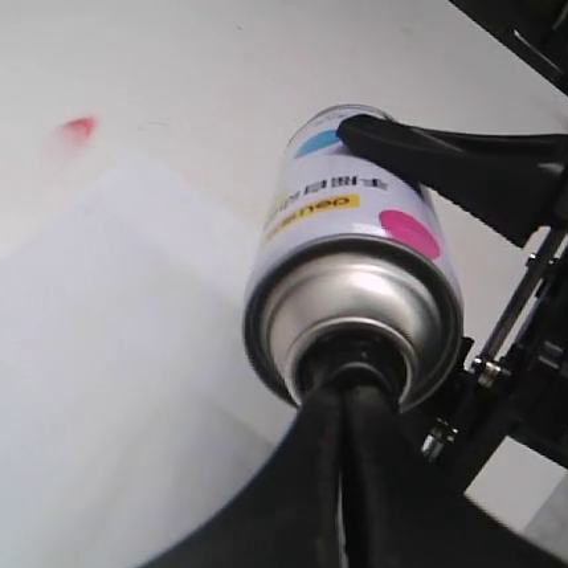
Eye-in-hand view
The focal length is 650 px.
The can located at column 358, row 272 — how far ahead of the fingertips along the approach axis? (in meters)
roughly 0.035 m
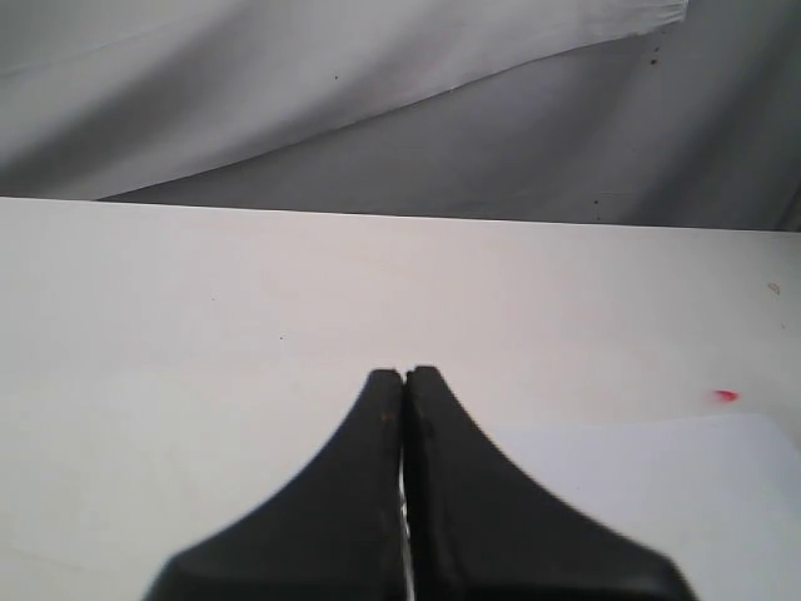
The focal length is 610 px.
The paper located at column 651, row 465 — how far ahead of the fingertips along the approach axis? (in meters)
roughly 0.267 m
